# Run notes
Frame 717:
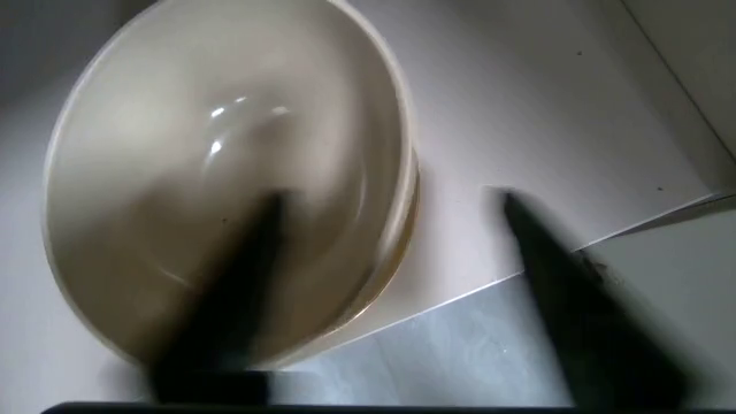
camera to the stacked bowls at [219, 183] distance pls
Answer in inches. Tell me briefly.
I'd estimate 6.7 in.

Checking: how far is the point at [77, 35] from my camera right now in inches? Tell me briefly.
Around 11.4 in.

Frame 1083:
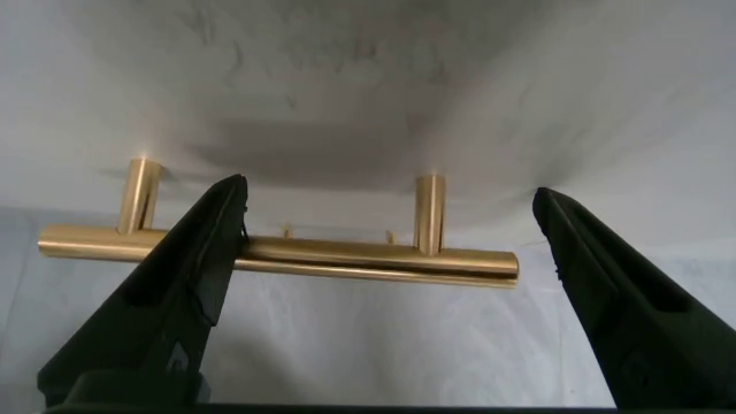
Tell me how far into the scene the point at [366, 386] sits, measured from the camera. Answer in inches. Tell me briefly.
20.2 in.

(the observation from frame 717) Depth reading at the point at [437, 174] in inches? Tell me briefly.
That's 7.8 in.

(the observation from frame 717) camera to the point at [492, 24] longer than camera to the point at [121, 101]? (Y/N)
Y

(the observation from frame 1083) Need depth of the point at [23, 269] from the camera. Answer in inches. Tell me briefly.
Around 21.3 in.

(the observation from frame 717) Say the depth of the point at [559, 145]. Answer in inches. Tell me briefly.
It's 7.4 in away.

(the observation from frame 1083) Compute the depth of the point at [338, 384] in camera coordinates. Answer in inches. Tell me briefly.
That's 20.2 in.

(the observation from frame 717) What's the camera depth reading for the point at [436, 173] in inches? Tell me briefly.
Estimated at 7.8 in.

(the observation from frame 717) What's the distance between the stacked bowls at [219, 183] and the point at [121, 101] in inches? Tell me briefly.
Somewhere around 1.9 in.

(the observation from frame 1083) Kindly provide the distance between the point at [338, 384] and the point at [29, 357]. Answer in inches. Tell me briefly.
It's about 17.1 in.

